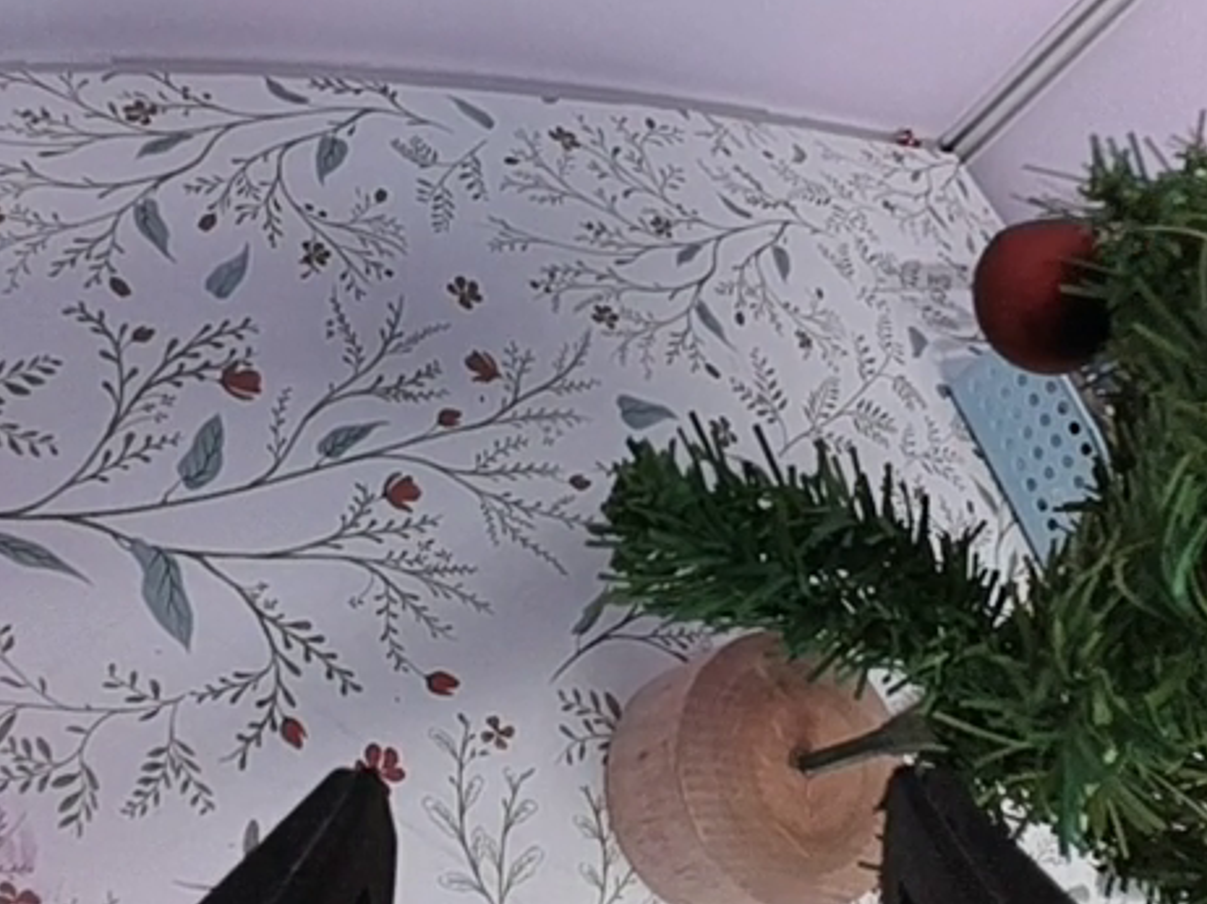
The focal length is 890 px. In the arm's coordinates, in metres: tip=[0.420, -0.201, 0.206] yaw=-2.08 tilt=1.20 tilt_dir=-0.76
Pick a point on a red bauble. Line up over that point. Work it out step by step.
Red bauble: at (1041, 325)
Going straight down, the gripper lands at: (297, 890)
Gap right in the image ~ 0.138 m
Gap up in the image ~ 0.140 m
Image right, in the arm's axes = (cos(yaw), sin(yaw)) = (cos(-2.08), sin(-2.08)) = (-0.487, -0.873)
Image up, in the arm's axes = (-sin(yaw), cos(yaw)) = (0.873, -0.487)
Move = gap right * image right + gap up * image up = 0.138 * (-0.487, -0.873) + 0.140 * (0.873, -0.487) = (0.055, -0.189) m
Goal = tip + move = (0.420, -0.201) + (0.055, -0.189) = (0.475, -0.390) m
Distance to move = sqrt(0.055**2 + (-0.189)**2) = 0.197 m
Already lined up (within 0.02 m)? 0.197 >= 0.02, so no
